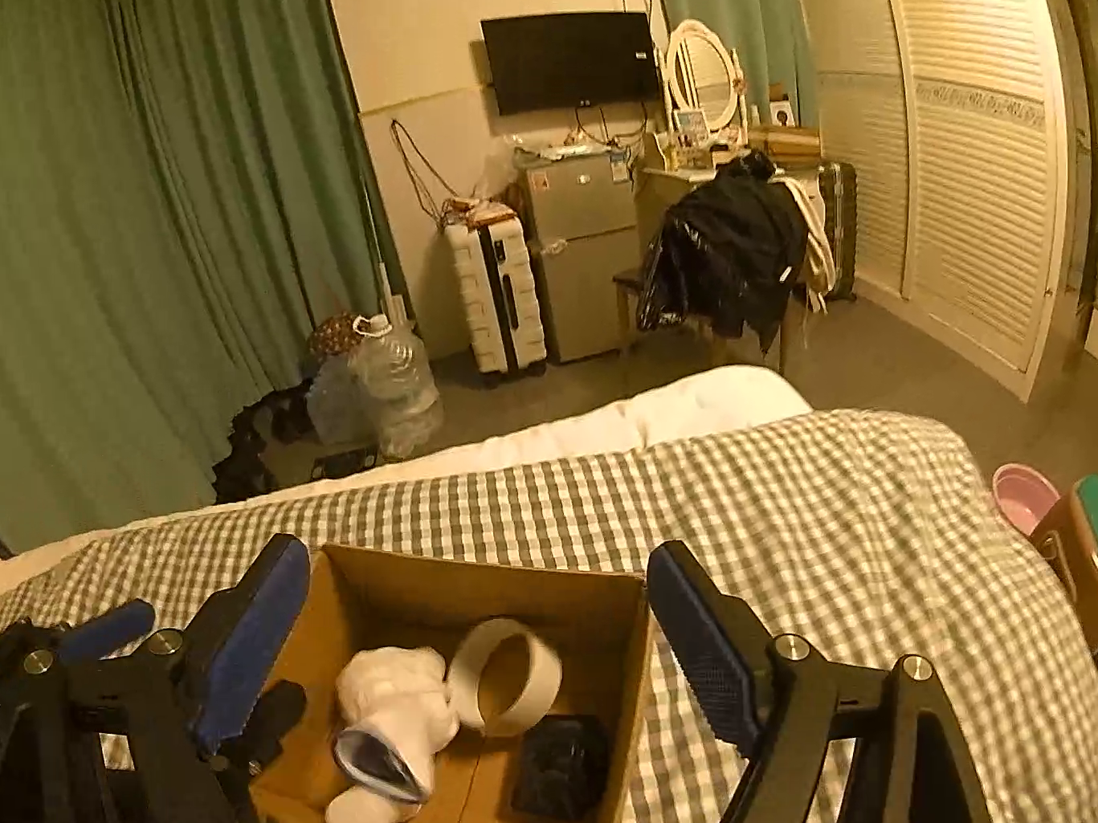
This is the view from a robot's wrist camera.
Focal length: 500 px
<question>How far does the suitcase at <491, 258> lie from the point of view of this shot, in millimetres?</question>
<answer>about 1638 mm</answer>
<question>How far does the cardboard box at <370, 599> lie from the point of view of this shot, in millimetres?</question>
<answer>about 339 mm</answer>
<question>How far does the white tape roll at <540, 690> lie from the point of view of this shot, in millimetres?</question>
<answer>about 260 mm</answer>
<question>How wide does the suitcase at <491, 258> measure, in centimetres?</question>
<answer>about 26.2 cm</answer>
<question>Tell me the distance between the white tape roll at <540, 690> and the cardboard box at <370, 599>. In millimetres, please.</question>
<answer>about 143 mm</answer>
